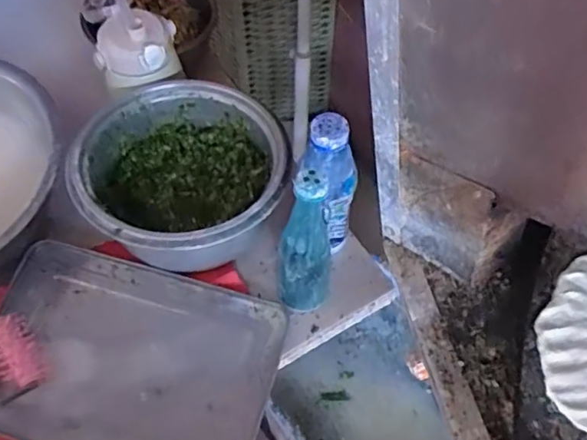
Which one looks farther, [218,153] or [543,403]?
[218,153]

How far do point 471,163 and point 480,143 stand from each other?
0.03m

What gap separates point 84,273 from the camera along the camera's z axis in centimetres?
71.5

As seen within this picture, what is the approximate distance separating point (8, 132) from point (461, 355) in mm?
686

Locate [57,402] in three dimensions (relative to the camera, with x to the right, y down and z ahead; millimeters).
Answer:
(-264, 205, 627)

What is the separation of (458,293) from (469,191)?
16.4 cm

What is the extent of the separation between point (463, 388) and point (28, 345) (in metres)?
0.48

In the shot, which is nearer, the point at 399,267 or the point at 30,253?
the point at 399,267

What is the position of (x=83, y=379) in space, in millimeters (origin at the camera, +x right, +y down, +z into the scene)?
(-240, 183, 642)

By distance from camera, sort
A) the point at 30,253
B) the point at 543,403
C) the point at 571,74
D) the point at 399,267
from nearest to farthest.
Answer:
the point at 571,74 → the point at 543,403 → the point at 399,267 → the point at 30,253

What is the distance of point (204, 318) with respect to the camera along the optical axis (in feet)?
2.24

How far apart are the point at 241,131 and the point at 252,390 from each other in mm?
339

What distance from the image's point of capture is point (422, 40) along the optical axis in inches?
14.94

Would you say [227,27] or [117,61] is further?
[227,27]

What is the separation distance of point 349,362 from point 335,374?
0.03 m

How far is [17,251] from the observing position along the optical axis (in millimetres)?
711

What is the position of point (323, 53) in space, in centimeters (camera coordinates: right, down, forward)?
(8.7, -47.9, 165.6)

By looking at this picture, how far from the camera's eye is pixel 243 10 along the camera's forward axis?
4.754 ft

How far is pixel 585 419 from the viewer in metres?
0.46

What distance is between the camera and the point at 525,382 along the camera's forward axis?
0.49 meters

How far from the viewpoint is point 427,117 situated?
1.453 ft

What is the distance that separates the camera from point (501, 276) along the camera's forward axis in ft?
2.00

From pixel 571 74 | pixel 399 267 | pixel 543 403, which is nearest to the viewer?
pixel 571 74
